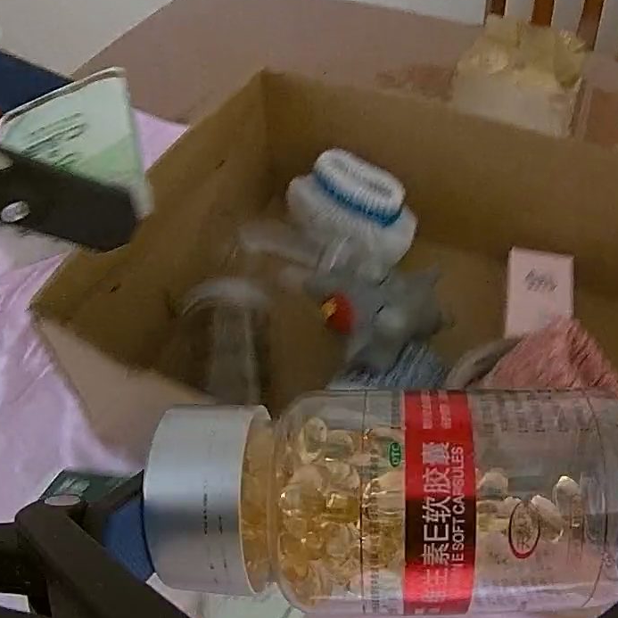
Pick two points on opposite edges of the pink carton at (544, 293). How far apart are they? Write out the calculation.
Actual size: about 4.0 cm
Endpoints: (506, 292), (574, 295)
Size in pixels = sqrt((574 - 506)^2 + (295 - 292)^2) = 68 px
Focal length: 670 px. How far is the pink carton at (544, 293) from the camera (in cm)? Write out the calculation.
Depth = focal length * actual size / size in pixels = 670 * 4.0 / 68 = 39.4 cm
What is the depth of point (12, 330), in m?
0.363
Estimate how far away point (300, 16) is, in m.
0.648
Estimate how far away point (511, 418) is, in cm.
11.4
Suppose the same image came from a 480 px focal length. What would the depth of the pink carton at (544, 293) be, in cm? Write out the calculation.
Depth = focal length * actual size / size in pixels = 480 * 4.0 / 68 = 28.2 cm
